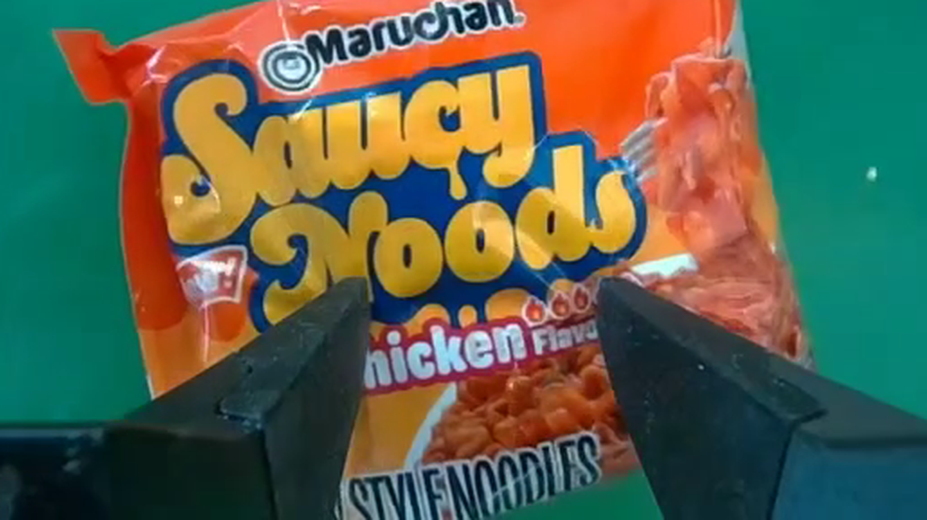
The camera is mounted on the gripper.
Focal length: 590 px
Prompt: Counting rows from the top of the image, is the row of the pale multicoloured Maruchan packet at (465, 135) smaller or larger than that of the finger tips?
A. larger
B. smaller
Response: B.

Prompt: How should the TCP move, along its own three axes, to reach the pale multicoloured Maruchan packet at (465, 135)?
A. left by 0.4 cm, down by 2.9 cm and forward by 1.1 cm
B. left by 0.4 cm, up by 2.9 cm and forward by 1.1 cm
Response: B.

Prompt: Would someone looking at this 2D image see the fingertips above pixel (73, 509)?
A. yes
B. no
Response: A.

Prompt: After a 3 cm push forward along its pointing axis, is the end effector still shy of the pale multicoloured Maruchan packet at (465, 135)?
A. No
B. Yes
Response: A.

